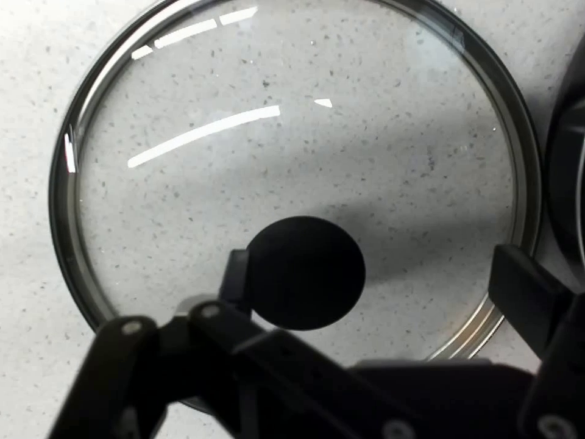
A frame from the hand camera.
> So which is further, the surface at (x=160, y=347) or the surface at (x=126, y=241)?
The surface at (x=126, y=241).
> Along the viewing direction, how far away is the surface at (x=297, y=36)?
Around 9.1 inches.
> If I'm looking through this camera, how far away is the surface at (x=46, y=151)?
Around 9.8 inches.
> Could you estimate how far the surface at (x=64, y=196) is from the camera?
Around 9.8 inches.
